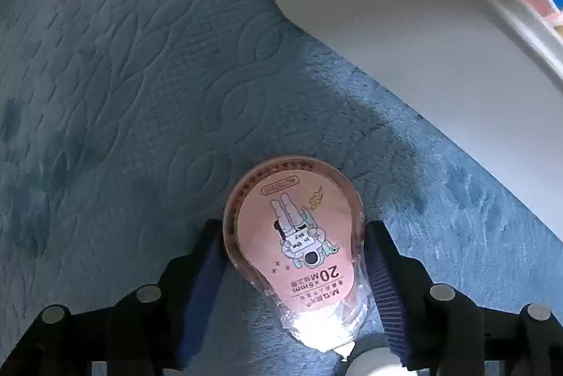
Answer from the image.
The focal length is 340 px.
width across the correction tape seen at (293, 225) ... 0.040 m
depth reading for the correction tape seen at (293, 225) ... 0.098 m
